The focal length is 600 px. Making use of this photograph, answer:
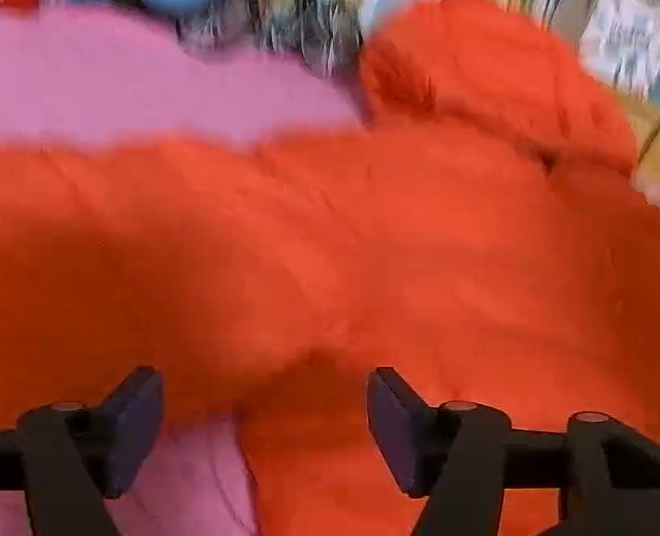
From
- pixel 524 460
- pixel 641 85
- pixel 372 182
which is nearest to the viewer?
pixel 524 460

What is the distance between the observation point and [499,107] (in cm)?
43.7

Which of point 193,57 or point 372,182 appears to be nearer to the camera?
point 372,182

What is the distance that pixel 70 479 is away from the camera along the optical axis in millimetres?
75

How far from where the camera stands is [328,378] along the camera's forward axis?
0.701 feet

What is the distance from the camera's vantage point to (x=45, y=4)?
0.413m

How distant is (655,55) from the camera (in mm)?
527

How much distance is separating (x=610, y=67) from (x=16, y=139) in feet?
1.734

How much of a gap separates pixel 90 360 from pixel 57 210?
0.063m

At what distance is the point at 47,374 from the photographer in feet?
0.575

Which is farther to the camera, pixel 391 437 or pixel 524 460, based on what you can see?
pixel 391 437

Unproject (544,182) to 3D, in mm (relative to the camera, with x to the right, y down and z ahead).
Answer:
(151, -58, 400)

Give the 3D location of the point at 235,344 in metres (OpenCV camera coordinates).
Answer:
(-0.032, 0.026, 0.205)

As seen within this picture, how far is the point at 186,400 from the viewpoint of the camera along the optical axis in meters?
0.188

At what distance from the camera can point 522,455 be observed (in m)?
0.094

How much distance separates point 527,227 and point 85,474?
1.019 ft

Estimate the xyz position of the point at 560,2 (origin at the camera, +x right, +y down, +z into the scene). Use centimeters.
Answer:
(24.1, -26.4, 53.7)

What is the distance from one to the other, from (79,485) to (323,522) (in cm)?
11.3

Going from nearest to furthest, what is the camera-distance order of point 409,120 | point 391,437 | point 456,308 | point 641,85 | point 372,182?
point 391,437
point 456,308
point 372,182
point 409,120
point 641,85

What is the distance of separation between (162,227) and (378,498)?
0.128m

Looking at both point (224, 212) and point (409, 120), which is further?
point (409, 120)

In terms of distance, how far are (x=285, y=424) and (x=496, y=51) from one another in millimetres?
389

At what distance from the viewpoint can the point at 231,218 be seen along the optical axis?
24.6 cm
